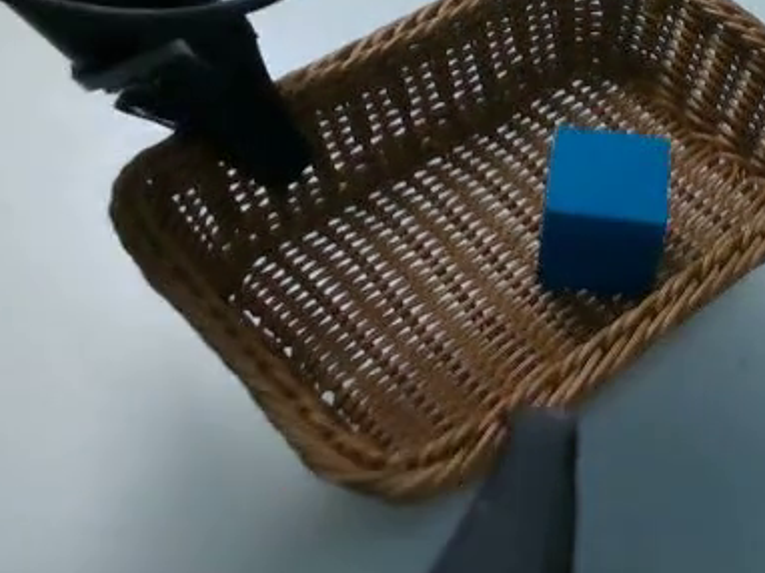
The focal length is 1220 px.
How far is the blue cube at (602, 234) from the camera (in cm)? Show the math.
Physical size ≈ 7.3 cm
Endpoints: (596, 291), (615, 133)
Size in the image = √((615 − 596)² + (291 − 133)²) = 159 px
Distance = focal length × physical size ÷ size in the image = 1220 × 7.3 ÷ 159 = 56.0 cm
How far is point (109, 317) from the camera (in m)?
0.603
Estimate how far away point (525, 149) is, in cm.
63.6
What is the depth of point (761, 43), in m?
0.583
